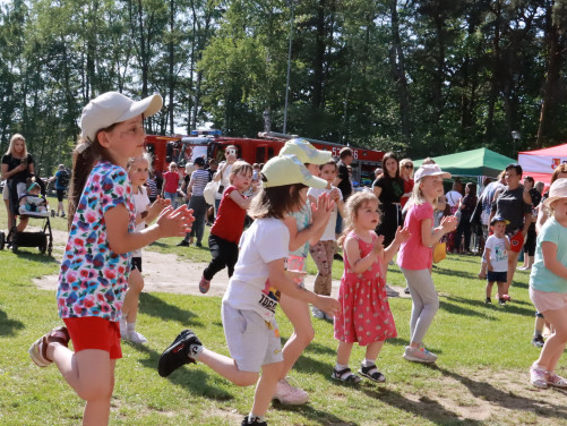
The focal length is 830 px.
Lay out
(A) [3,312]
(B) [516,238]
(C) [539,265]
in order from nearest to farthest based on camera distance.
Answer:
1. (C) [539,265]
2. (A) [3,312]
3. (B) [516,238]

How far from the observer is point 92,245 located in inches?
154

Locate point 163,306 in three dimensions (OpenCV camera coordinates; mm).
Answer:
(-1399, 1099, 9720)

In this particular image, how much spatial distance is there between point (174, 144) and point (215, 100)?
16505 millimetres

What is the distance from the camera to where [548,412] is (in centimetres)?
611

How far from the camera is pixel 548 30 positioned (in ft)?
131

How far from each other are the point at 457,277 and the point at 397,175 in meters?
4.21

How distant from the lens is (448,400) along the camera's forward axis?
20.7 feet

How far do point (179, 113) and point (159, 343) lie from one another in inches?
2025

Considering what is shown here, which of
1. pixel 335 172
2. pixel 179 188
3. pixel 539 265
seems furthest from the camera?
pixel 179 188

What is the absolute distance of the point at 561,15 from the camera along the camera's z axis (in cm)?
3374

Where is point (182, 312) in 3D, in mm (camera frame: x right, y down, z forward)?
(-1139, 1129, 9404)

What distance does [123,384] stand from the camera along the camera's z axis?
19.7ft

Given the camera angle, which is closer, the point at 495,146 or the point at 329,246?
the point at 329,246

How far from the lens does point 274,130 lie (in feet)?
151

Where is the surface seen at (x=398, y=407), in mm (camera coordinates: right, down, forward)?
(860, 1446, 6029)

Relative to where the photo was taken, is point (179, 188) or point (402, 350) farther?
point (179, 188)

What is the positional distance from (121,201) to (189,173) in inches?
739

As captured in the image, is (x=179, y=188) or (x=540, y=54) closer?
(x=179, y=188)

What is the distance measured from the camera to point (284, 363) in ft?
16.9

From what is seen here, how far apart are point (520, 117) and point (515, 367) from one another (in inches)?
1581

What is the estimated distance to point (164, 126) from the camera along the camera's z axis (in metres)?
57.5

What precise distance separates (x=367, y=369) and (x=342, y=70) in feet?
129
